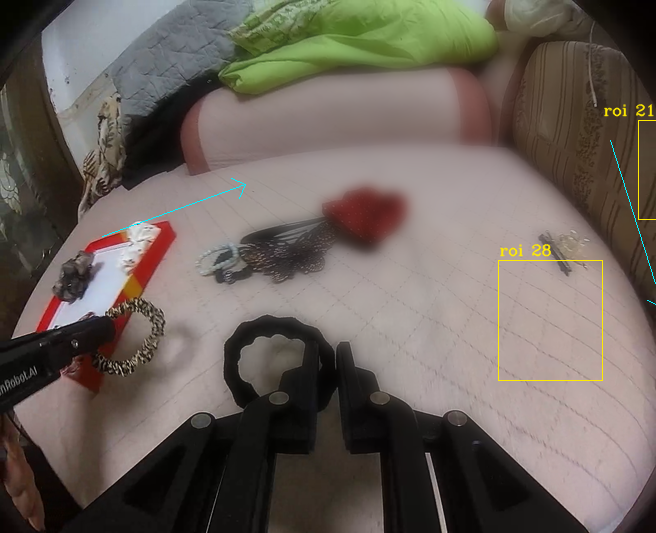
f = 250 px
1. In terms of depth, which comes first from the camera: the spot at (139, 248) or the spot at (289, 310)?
spot at (289, 310)
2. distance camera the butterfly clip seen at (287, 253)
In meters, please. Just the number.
0.229
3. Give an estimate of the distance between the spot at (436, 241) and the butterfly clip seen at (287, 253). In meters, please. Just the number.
0.154
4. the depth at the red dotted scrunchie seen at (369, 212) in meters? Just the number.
0.234
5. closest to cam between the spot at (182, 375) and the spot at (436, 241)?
spot at (182, 375)
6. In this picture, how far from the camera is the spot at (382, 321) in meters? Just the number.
0.197
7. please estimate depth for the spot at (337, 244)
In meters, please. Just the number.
0.270
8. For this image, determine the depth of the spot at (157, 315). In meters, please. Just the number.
0.145
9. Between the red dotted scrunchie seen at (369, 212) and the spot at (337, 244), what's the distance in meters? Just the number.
0.053
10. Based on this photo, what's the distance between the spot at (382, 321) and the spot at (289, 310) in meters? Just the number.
0.081
